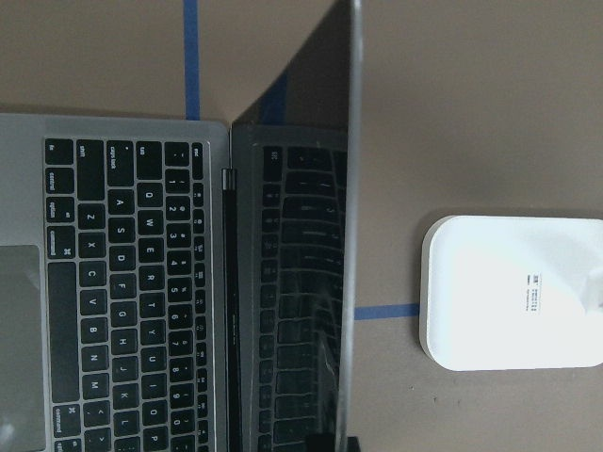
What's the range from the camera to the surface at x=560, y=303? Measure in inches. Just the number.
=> 13.7
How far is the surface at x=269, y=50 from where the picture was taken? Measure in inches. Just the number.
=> 12.6
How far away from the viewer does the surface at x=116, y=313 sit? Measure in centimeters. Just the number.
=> 30.4
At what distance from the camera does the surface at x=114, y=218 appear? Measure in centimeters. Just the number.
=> 30.2
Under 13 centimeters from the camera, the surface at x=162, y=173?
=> No.
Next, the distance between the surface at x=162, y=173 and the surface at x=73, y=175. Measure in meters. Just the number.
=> 0.059
